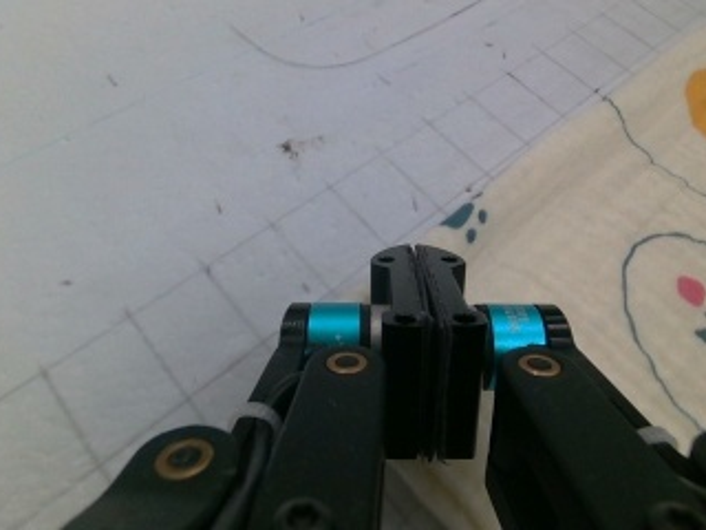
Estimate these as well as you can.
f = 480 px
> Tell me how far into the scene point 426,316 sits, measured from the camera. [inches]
3.1 in
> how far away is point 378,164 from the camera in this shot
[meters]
0.137 m
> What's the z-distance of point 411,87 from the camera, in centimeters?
15.4 cm
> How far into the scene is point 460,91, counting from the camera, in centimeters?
15.5 cm
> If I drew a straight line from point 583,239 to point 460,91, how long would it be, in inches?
2.4 in
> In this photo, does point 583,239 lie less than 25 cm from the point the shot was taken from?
yes
